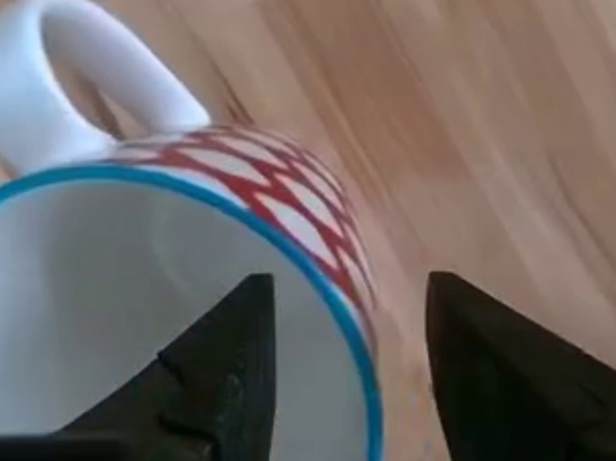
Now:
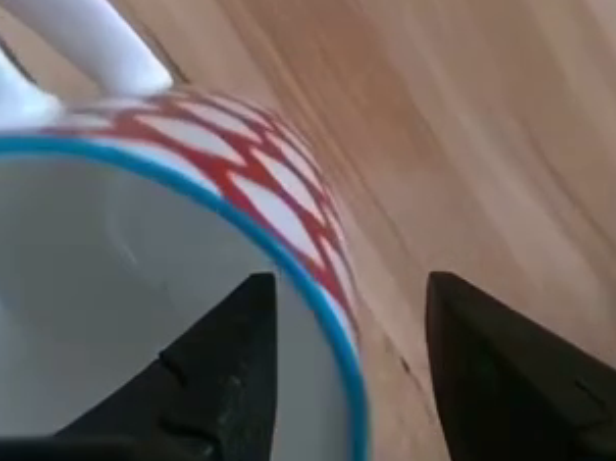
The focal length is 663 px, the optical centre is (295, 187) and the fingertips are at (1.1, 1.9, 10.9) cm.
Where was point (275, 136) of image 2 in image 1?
[299, 163]
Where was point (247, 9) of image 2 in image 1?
[303, 48]
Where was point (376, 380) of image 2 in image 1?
[402, 398]
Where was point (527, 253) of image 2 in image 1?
[550, 285]
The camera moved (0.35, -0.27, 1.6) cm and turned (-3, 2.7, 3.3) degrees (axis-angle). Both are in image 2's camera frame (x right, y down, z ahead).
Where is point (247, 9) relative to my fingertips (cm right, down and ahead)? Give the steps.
In image 1: (303, 48)
Lens distortion: small
Corrected for the turn = (303, 48) rotated by (3, -2.7, -3.3) degrees = (263, 12)
Disparity in x = 263 − 247 = 16 px
Pixels from centre = 263 − 295 = -32 px
Depth = (focal length × move right − pixels from centre × move ahead) ÷ disparity = (663 × 0.35 − (-32) × 1.6) ÷ 16 = (232.05 − (-51.2)) ÷ 16 = 283.25 ÷ 16 = 17.7 cm
Right of the camera = (x − centre x) × depth ÷ focal length = (247 − 295) × 17.7 ÷ 663 = -1.3 cm
Down from the camera = (y − centre y) × depth ÷ focal length = (9 − 187) × 17.7 ÷ 663 = -4.8 cm
From the fingertips = (right, down, depth) − fingertips = (-1.3, -4.8, 17.7) − (1.1, 1.9, 10.9) = (-2.4, -6.7, 6.8) cm
Would the fingertips close on that exact spot? no
